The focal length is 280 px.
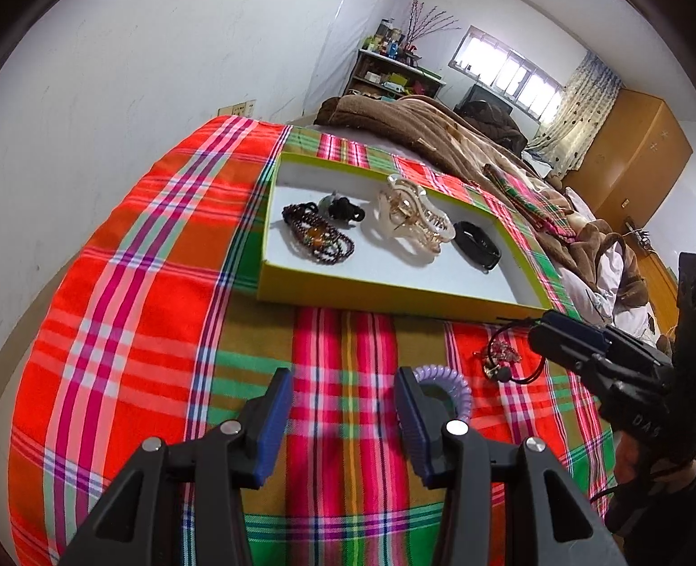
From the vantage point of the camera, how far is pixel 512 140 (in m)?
1.833

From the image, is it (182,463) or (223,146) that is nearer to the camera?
(182,463)

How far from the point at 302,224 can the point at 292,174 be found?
7.5 cm

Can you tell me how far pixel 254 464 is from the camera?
0.214ft

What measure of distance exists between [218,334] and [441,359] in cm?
14.5

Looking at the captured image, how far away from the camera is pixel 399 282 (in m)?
0.213

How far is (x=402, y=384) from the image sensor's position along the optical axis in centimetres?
10.2

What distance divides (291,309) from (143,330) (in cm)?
9.2

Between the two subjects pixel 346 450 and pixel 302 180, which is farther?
pixel 302 180

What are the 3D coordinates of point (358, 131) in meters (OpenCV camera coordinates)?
(0.021, -0.287, 0.466)

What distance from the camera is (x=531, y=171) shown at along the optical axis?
4.882 ft

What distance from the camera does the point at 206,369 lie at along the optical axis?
126 mm

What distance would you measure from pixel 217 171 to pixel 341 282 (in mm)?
183

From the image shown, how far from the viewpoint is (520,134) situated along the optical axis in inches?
71.63

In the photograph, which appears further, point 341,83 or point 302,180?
point 341,83

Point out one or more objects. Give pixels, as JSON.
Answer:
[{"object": "purple coil hair tie", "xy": [449, 389]}]

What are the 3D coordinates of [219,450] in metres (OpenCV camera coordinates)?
(-0.037, 0.048, 0.064)

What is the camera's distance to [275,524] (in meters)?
0.087
